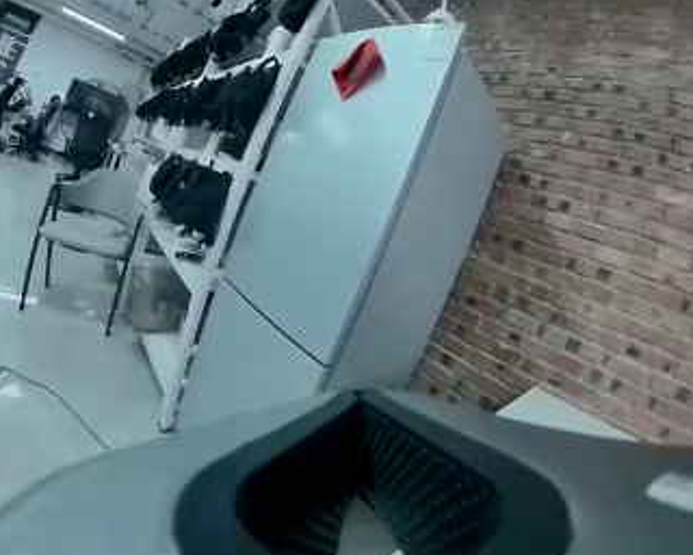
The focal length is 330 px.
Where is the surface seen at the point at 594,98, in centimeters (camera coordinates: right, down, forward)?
(88.0, -60.5, 87.1)

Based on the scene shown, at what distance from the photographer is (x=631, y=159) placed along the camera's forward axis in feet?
2.61

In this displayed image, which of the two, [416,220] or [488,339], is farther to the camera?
[488,339]

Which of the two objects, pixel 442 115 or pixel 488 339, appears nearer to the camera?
pixel 442 115

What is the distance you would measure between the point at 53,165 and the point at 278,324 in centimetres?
525.2

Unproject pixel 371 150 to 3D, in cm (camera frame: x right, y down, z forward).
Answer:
(5.7, -29.0, 70.8)

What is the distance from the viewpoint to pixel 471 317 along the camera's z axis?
3.650ft

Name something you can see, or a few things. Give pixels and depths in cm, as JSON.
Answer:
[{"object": "red brick wall", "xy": [644, 185], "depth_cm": 76.9}, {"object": "tall white cabinet", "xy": [362, 209], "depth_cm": 70.4}]

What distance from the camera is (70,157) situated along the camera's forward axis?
367.5 centimetres

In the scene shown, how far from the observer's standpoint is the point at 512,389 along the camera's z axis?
0.99 m

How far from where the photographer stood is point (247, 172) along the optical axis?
97.8 cm

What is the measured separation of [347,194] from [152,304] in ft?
3.75

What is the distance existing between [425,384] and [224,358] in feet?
2.34

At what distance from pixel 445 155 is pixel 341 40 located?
491mm

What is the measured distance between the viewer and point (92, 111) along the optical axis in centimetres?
369.6

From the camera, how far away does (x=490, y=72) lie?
114.2 cm

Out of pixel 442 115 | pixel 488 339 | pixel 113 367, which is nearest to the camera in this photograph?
pixel 442 115

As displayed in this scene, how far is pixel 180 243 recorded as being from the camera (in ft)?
4.12
